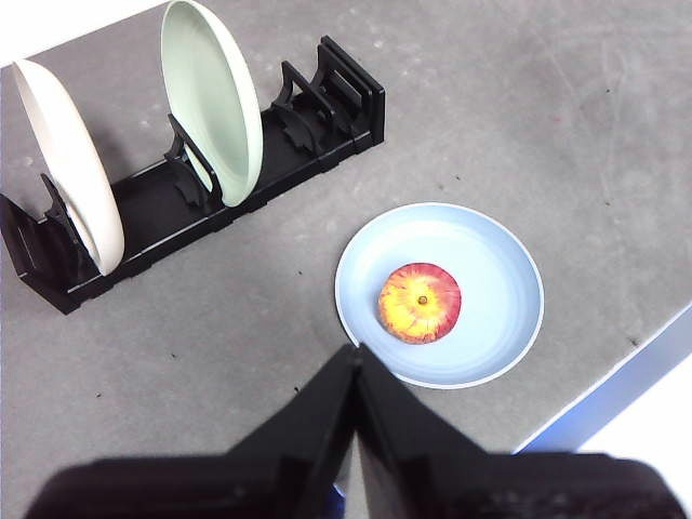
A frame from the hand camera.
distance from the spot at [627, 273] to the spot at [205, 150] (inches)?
18.3 inches
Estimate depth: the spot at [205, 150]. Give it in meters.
0.545 meters
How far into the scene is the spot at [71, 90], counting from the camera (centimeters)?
66.4 centimeters
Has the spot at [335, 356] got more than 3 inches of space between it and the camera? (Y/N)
Y
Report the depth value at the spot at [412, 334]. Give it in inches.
17.6 inches
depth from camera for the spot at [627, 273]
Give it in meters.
0.501 meters
